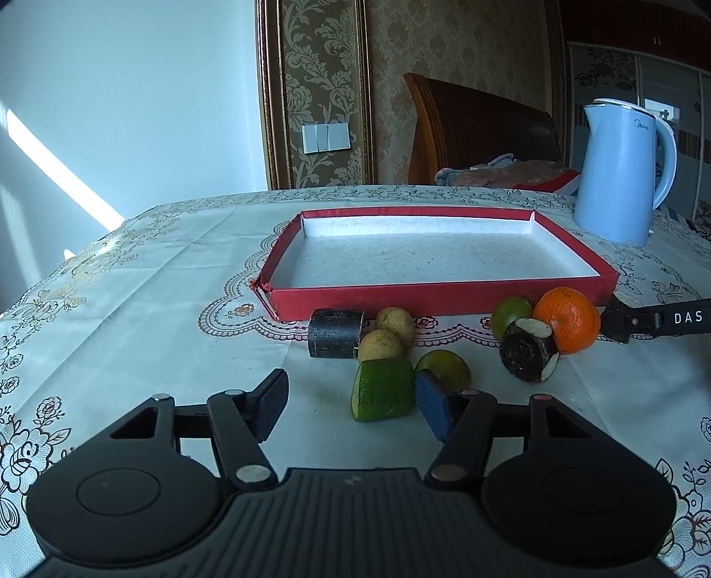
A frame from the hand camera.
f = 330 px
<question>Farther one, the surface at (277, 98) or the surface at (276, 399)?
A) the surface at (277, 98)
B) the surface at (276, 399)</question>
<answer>A</answer>
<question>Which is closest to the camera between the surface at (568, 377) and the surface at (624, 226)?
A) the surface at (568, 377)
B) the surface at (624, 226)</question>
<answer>A</answer>
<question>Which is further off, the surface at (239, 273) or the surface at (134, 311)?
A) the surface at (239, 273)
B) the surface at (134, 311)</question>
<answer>A</answer>
